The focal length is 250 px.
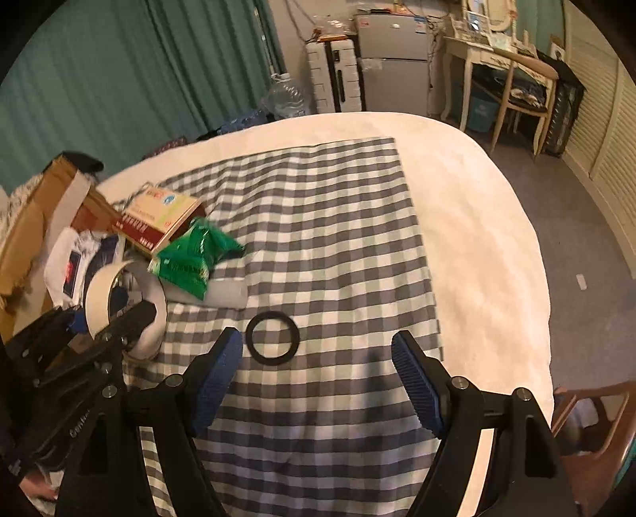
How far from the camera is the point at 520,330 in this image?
12.1cm

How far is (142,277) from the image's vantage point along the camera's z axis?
0.170 m

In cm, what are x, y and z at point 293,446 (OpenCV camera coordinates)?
(-1.4, 10.8, 11.8)

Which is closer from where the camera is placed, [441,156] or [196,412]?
[196,412]

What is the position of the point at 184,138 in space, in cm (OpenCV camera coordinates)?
(-102.1, -97.7, 149.0)

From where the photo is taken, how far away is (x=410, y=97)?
1.111 meters

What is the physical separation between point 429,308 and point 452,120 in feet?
6.001

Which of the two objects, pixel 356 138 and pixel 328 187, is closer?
pixel 328 187

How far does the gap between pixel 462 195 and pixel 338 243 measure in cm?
12.3

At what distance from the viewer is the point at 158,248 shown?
183 mm

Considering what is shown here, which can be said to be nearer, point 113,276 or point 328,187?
point 113,276

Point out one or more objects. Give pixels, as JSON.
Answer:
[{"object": "black ring", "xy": [271, 339]}]

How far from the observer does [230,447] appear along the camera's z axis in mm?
121

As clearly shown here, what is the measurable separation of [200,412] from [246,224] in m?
0.165

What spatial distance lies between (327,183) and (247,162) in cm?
10.0

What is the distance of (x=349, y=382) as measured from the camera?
131 mm

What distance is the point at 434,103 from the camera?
134.9 centimetres

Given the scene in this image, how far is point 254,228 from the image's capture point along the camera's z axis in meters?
0.199
